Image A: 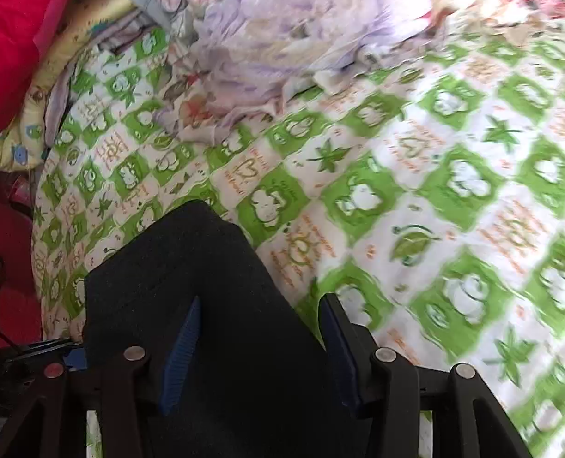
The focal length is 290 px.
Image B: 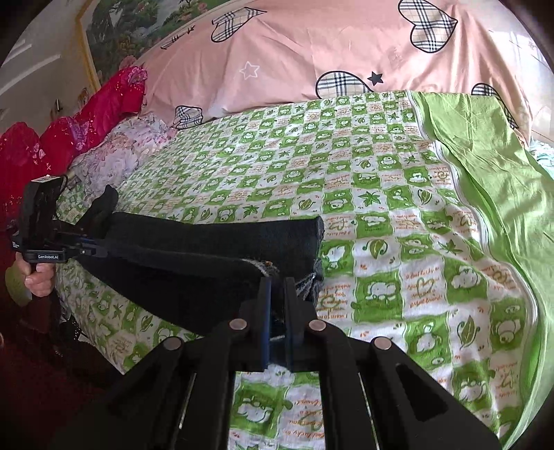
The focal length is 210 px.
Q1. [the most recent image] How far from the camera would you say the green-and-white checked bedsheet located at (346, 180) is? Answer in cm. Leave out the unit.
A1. 29

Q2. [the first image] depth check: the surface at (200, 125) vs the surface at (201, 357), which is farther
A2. surface at (200, 125)

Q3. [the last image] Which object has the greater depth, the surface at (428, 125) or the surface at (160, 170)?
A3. surface at (160, 170)

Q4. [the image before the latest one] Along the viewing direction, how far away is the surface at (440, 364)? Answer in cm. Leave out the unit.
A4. 10

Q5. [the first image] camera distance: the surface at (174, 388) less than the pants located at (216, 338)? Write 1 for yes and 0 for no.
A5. 1

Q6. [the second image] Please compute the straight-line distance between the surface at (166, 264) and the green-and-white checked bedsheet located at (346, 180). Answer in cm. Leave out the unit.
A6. 25

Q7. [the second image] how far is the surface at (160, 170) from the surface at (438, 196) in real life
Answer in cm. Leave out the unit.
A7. 66

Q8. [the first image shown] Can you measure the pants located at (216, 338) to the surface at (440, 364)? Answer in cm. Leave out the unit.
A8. 10

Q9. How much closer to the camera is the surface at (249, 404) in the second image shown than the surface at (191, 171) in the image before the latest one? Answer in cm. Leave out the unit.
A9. 10

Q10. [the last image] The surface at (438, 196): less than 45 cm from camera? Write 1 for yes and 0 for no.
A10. 1

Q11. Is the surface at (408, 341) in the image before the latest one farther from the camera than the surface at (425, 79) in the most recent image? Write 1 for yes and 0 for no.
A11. 0

